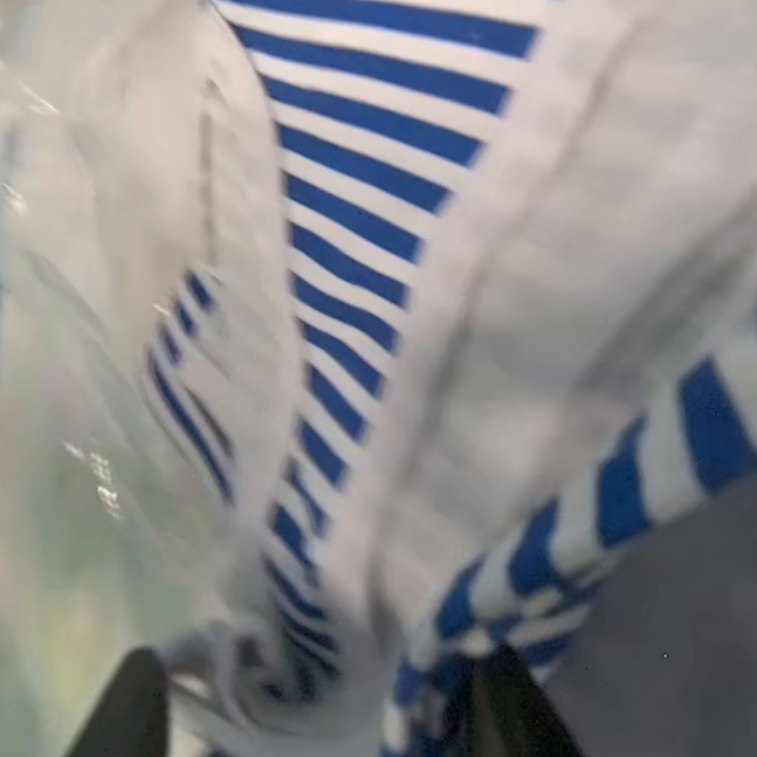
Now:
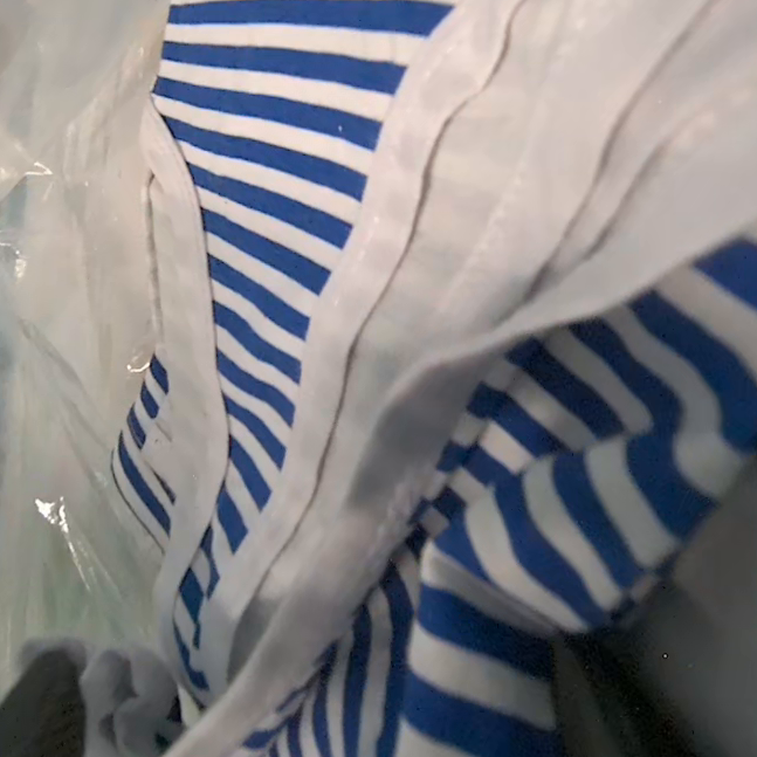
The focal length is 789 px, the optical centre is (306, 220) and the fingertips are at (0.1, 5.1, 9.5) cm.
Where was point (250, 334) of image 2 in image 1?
[340, 257]
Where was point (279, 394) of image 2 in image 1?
[377, 321]
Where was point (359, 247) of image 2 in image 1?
[496, 166]
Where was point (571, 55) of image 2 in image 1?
out of view
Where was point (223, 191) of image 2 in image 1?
[308, 104]
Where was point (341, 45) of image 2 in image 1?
out of view
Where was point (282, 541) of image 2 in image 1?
[397, 474]
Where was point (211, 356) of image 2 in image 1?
[284, 279]
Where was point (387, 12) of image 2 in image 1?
out of view
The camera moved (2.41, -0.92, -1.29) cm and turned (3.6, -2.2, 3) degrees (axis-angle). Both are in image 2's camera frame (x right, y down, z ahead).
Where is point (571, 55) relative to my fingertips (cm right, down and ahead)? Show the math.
Same point in image 1: out of view, so can't triangulate
Depth ≈ 8.0 cm
Right of the camera = (x - centre x) · depth / focal length = (571 - 306) · 8.0 / 789 = 2.7 cm
Down from the camera = (y - centre y) · depth / focal length = (55 - 220) · 8.0 / 789 = -1.7 cm
From the fingertips = (right, down, depth) - fingertips = (2.7, -1.7, 8.0) - (0.1, 5.1, 9.5) = (2.6, -6.8, -1.5) cm
If I closed now, would that point be between the fingertips? no
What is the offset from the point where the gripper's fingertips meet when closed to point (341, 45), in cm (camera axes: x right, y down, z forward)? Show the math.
Same point in image 1: out of view, so can't triangulate
Depth ≈ 12.4 cm
Right of the camera ≈ 0.5 cm
Down from the camera ≈ -2.6 cm
From the fingertips = (right, down, depth) - fingertips = (0.5, -2.6, 12.4) - (0.1, 5.1, 9.5) = (0.4, -7.7, 2.9) cm
If I closed now, would that point be between the fingertips? no
